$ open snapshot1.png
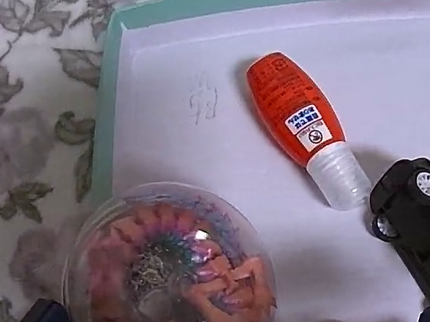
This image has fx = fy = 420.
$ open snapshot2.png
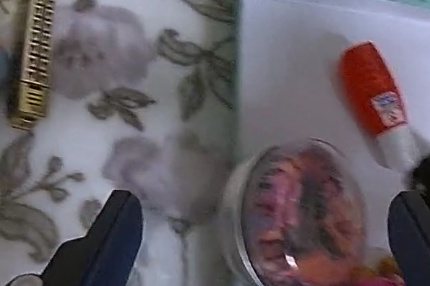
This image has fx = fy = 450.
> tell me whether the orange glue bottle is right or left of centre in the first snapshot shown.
right
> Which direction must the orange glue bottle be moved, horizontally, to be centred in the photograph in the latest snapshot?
left
